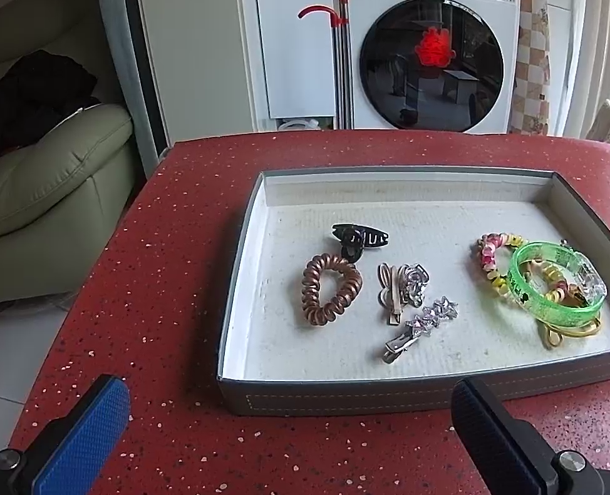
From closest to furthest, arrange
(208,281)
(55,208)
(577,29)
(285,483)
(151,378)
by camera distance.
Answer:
(285,483)
(151,378)
(208,281)
(55,208)
(577,29)

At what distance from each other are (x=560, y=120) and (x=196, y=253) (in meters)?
1.50

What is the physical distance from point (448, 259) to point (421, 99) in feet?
3.56

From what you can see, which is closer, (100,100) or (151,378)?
(151,378)

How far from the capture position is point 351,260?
0.28m

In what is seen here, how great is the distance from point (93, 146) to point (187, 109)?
11.32 inches

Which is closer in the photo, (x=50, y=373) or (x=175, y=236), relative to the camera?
(x=50, y=373)

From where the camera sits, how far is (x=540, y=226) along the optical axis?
30.4cm

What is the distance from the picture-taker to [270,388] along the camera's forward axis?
0.558ft

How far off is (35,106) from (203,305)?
3.454 ft

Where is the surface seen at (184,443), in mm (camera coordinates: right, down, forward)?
(-64, 105, 180)

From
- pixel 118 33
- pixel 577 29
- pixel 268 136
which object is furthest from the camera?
pixel 577 29

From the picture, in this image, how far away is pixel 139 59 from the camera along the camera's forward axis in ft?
2.90

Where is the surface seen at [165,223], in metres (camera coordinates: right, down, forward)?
(-0.132, -0.024, 0.352)

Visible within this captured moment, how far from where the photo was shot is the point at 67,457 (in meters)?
0.06

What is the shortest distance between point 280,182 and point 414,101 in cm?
104.1

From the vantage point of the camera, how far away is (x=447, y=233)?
11.87 inches

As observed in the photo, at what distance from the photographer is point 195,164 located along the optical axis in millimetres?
448

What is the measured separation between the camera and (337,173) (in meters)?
0.33

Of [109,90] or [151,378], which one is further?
[109,90]

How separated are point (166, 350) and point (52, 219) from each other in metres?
0.76

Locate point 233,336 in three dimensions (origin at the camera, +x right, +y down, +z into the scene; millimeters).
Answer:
(-39, 50, 208)

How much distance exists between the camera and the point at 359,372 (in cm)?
20.8
